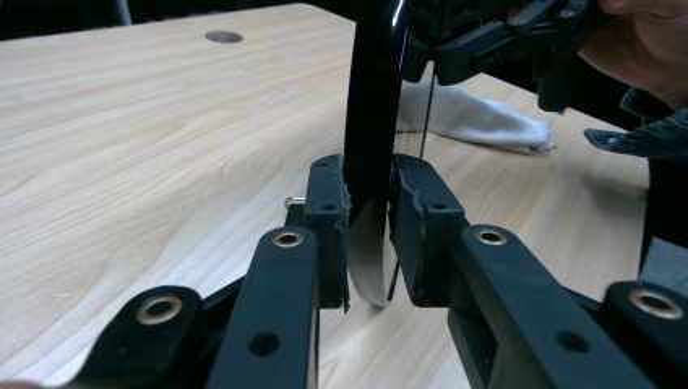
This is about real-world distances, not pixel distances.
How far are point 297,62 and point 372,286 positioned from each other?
1.293ft

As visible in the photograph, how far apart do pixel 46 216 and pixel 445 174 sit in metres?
0.291

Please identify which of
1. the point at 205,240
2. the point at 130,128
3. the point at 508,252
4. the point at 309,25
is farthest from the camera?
the point at 309,25

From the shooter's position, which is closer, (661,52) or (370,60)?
(370,60)

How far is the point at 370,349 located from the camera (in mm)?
183

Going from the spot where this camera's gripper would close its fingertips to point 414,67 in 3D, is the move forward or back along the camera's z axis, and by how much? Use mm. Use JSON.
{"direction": "forward", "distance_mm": 108}

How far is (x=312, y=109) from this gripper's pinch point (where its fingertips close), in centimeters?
27.2

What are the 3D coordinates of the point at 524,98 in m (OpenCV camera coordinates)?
(0.243, -0.130, 0.471)

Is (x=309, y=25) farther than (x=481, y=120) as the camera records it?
Yes

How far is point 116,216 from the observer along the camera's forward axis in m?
0.222

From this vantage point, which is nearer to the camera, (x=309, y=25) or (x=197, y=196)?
(x=197, y=196)

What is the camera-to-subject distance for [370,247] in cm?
10.5

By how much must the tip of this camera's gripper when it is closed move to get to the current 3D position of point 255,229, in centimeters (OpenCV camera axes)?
(-6.3, 2.7, 12.4)

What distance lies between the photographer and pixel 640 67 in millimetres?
226

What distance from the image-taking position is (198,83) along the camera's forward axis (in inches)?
14.45

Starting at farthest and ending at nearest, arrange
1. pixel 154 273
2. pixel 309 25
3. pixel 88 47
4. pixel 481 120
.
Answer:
1. pixel 309 25
2. pixel 88 47
3. pixel 481 120
4. pixel 154 273

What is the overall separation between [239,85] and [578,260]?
0.352 m

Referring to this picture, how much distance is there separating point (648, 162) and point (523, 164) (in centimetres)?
16.9

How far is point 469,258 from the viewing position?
7.0 cm

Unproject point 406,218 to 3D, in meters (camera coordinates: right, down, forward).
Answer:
(0.016, 0.006, 0.091)

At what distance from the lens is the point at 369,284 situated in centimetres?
11.5

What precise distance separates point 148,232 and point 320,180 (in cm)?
16.9

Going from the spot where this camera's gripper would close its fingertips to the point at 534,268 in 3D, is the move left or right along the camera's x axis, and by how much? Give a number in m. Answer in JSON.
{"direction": "right", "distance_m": 0.030}

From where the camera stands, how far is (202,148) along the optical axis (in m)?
0.286

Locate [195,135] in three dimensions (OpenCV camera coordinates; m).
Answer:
(-0.126, -0.051, 0.299)

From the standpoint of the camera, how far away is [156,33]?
452 mm

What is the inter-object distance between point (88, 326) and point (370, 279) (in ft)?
0.489
